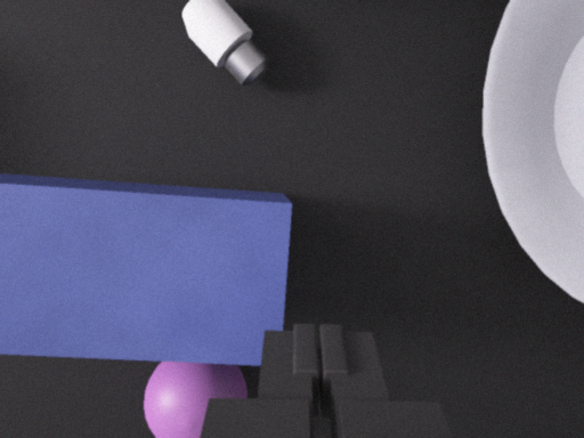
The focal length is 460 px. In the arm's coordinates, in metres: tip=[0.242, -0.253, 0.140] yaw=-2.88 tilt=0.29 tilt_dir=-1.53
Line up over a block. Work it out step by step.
Block: at (140, 270)
Spot straight below the gripper: (300, 289)
Offset right in the picture ≈ -0.052 m
Offset up in the picture ≈ 0.021 m
Picture right, in the arm's axes = (cos(yaw), sin(yaw)) = (cos(-2.88), sin(-2.88)) = (-0.966, -0.259)
Picture up, in the arm's axes = (-sin(yaw), cos(yaw)) = (0.259, -0.966)
Move = offset right × picture right + offset up × picture up = -0.052 × (-0.966, -0.259) + 0.021 × (0.259, -0.966) = (0.056, -0.007) m
Goal = tip + move = (0.242, -0.253) + (0.056, -0.007) = (0.298, -0.260) m
Distance to move = √(0.056² + (-0.007)²) = 0.056 m
Lined up already (within 0.02 m)? 0.056 ≥ 0.02, so no
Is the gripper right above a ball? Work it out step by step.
Ball: at (187, 396)
Spot straight below the gripper: (300, 289)
Offset right in the picture ≈ -0.043 m
Offset up in the picture ≈ -0.030 m
Picture right, in the arm's axes = (cos(yaw), sin(yaw)) = (cos(-2.88), sin(-2.88)) = (-0.966, -0.259)
Picture up, in the arm's axes = (-sin(yaw), cos(yaw)) = (0.259, -0.966)
Move = offset right × picture right + offset up × picture up = -0.043 × (-0.966, -0.259) + (-0.030) × (0.259, -0.966) = (0.034, 0.040) m
Goal = tip + move = (0.242, -0.253) + (0.034, 0.040) = (0.276, -0.213) m
Distance to move = √(0.034² + 0.040²) = 0.052 m
Lined up (within 0.02 m)? 0.052 ≥ 0.02, so no
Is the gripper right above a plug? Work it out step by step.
Plug: at (225, 39)
Spot straight below the gripper: (300, 289)
Offset right in the picture ≈ -0.031 m
Offset up in the picture ≈ 0.099 m
Picture right, in the arm's axes = (cos(yaw), sin(yaw)) = (cos(-2.88), sin(-2.88)) = (-0.966, -0.259)
Picture up, in the arm's axes = (-sin(yaw), cos(yaw)) = (0.259, -0.966)
Move = offset right × picture right + offset up × picture up = -0.031 × (-0.966, -0.259) + 0.099 × (0.259, -0.966) = (0.056, -0.088) m
Goal = tip + move = (0.242, -0.253) + (0.056, -0.088) = (0.298, -0.341) m
Distance to move = √(0.056² + (-0.088)²) = 0.104 m
Lined up (within 0.02 m)? 0.104 ≥ 0.02, so no
